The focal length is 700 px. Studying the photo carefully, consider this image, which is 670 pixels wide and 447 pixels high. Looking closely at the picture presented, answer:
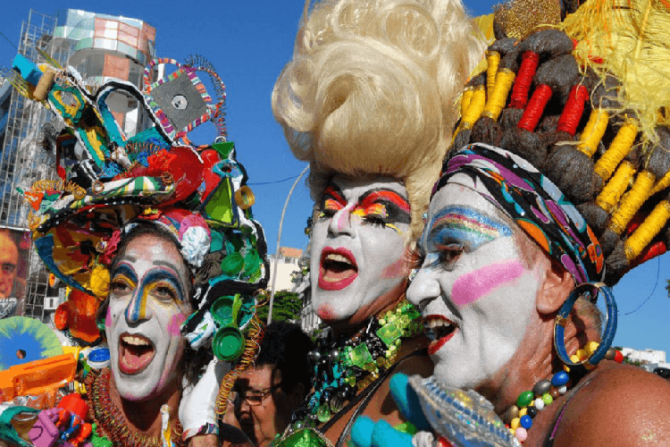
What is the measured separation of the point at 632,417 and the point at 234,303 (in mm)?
2324

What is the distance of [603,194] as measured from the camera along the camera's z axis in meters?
2.21

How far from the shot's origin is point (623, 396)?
5.41 feet

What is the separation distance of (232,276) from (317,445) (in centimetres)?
130

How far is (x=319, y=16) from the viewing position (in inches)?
135

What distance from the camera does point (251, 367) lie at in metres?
4.18

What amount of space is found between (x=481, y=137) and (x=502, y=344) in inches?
28.0

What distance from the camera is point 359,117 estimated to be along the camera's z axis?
3041mm

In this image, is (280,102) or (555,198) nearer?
(555,198)

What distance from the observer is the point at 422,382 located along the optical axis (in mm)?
2129

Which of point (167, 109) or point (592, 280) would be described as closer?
point (592, 280)

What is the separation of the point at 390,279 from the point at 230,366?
3.23ft

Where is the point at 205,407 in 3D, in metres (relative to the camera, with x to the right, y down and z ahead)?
(-0.62, 0.89, 3.38)

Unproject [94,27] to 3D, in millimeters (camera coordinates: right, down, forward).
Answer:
(-10292, -8382, 29906)

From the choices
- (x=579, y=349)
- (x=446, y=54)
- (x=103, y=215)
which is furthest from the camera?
(x=103, y=215)

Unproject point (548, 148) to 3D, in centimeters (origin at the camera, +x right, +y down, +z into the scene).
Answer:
(68, -24, 222)

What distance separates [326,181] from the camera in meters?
3.51

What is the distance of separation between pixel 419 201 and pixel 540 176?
3.53ft

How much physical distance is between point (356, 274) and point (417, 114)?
76 centimetres

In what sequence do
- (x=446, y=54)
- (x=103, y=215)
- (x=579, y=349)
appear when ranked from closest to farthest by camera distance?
(x=579, y=349) → (x=446, y=54) → (x=103, y=215)

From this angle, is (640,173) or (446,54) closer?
(640,173)

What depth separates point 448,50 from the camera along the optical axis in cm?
315

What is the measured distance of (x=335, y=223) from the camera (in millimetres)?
3217
